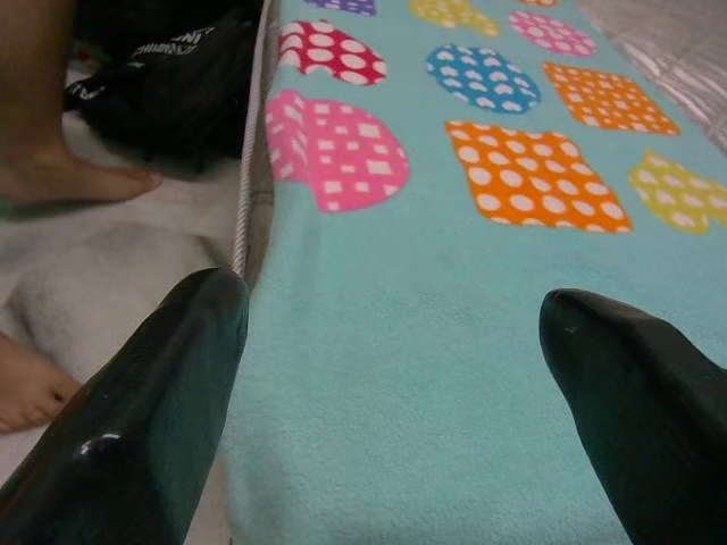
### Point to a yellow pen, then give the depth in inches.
not found

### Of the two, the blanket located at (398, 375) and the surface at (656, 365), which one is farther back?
blanket located at (398, 375)

